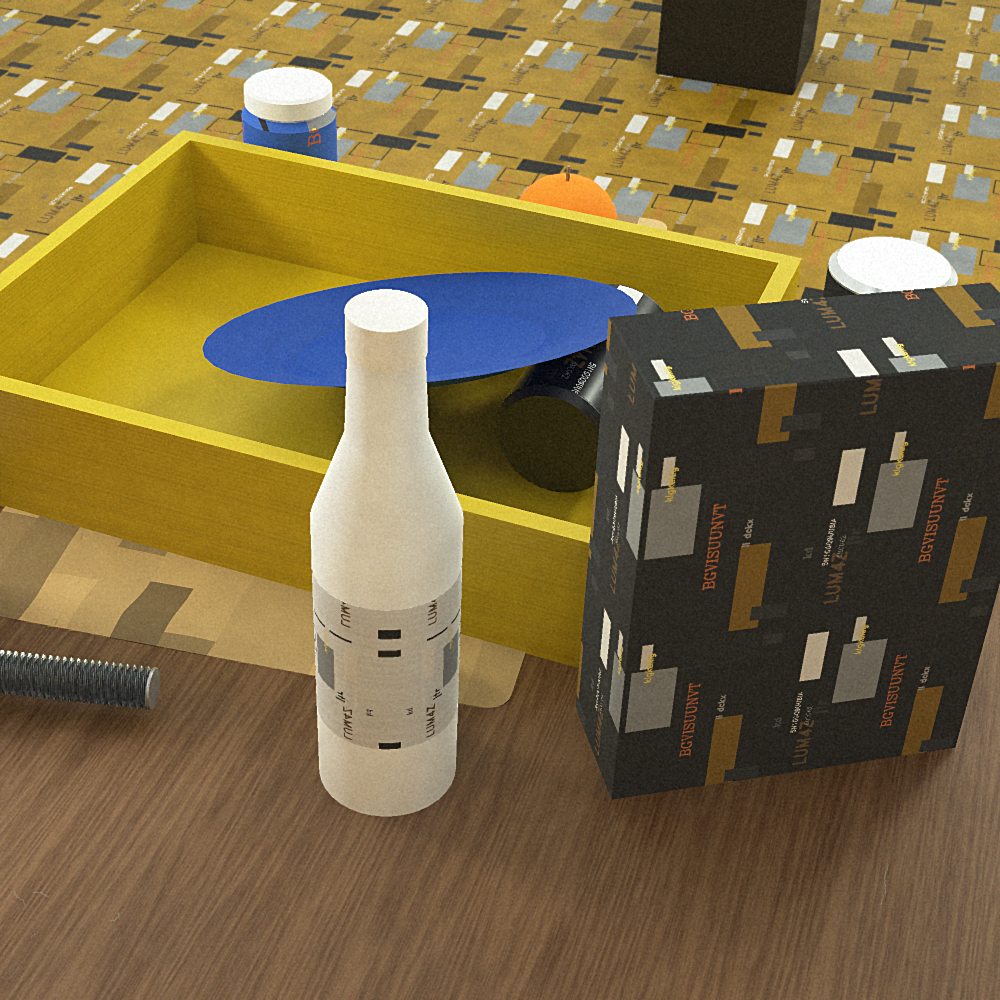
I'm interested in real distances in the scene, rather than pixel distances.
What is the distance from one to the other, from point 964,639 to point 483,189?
2.056 m

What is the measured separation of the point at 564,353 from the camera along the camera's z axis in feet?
2.778

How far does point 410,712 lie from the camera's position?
2.312 feet

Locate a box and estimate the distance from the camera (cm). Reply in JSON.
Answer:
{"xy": [790, 535], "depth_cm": 68.2}

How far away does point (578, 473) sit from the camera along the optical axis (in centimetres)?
90.7

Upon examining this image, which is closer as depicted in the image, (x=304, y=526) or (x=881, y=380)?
(x=881, y=380)

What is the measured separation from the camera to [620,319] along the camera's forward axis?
0.670m

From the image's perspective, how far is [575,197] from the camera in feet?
3.538

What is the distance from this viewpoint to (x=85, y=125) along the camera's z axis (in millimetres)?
2844

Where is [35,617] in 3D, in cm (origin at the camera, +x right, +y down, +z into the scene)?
(-22.3, 5.6, 83.2)

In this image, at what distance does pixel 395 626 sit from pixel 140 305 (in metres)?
0.461

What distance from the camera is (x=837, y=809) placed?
2.465ft

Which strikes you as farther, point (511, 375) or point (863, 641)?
point (511, 375)

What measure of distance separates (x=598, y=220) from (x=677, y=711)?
38.9 cm

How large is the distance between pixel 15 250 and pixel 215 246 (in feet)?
4.856

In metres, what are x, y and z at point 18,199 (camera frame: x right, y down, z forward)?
(-0.729, -0.455, 2.628)

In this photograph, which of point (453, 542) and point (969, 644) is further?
point (969, 644)

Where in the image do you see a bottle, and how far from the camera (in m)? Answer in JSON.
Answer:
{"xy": [386, 576], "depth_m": 0.660}

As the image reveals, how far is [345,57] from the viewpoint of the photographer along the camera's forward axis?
3.109 m
